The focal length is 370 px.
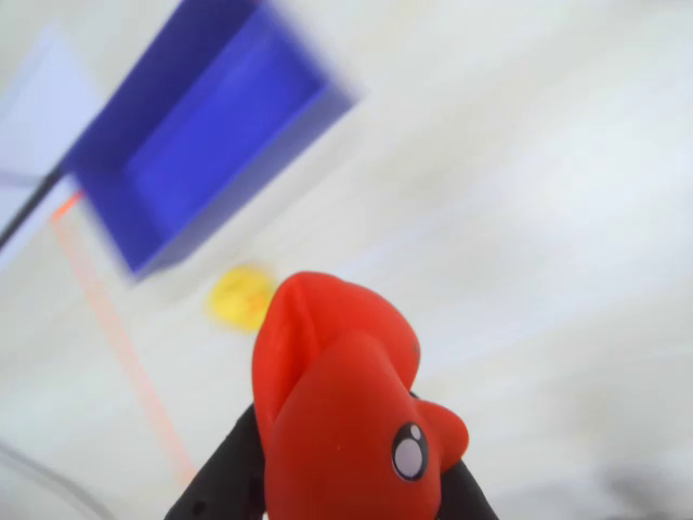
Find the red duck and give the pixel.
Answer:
(347, 413)

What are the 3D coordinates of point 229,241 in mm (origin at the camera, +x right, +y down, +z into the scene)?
(-76, -38, 328)

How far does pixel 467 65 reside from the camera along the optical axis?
0.238 m

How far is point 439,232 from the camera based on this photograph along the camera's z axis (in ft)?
0.827

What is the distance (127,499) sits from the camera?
0.380 meters

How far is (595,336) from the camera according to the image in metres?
0.216

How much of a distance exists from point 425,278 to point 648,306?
0.119 meters

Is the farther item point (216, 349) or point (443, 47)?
point (216, 349)

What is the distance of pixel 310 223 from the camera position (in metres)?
0.291

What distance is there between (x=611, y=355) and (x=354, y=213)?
0.178 m

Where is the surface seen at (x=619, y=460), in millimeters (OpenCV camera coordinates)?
(174, 101, 213)

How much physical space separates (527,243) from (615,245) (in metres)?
0.043

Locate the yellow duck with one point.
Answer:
(240,296)

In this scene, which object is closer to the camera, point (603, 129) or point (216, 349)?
point (603, 129)

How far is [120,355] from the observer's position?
386mm

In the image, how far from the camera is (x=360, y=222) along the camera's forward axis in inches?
10.79

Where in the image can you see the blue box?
(206, 141)

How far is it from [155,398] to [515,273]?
0.330 metres

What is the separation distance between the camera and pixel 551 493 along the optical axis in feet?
0.746
